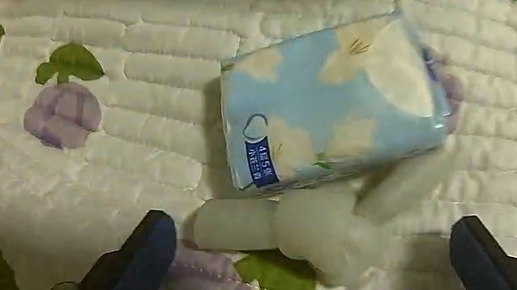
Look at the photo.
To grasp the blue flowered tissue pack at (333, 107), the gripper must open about 7.1cm.
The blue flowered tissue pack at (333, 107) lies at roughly 11.5cm from the camera.
